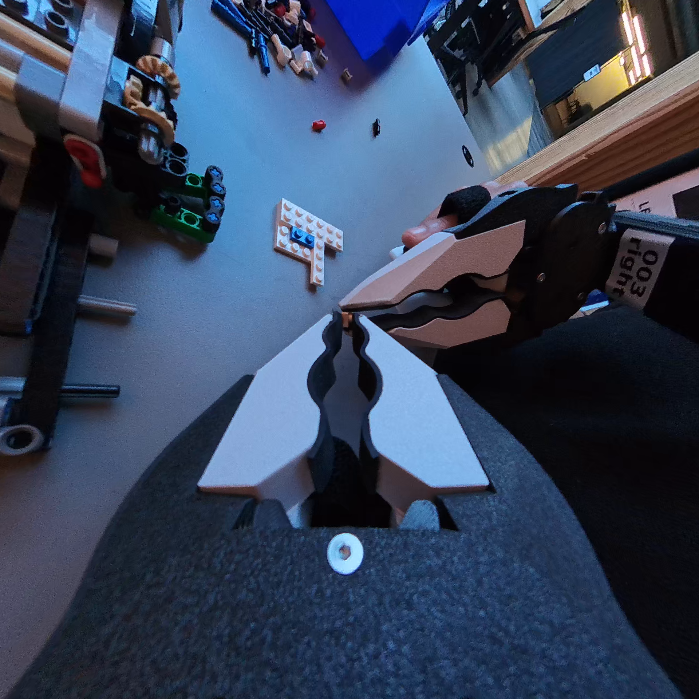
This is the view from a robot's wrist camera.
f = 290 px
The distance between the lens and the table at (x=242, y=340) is 0.149 m.
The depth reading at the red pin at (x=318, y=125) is 0.219 m.
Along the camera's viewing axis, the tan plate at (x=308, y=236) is 0.184 m out.
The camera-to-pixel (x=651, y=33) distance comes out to 4.025 m.
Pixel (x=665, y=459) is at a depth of 0.177 m.
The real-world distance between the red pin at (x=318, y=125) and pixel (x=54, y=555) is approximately 0.274 m.
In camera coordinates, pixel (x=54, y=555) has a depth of 0.092 m.
